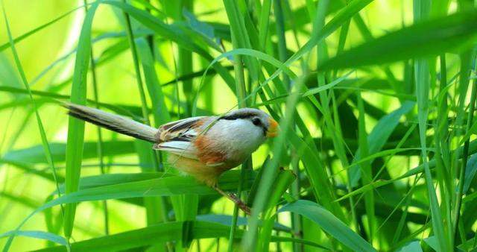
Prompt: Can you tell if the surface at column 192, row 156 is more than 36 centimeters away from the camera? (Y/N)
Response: Y

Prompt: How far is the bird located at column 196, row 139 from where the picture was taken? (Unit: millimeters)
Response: approx. 849 millimeters

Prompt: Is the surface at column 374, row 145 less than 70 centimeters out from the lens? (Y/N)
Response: N

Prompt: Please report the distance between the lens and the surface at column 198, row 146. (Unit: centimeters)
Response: approx. 85.3 centimeters

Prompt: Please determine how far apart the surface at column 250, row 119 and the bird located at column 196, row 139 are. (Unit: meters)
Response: approx. 0.067 meters

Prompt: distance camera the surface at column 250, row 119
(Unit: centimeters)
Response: approx. 80.2 centimeters

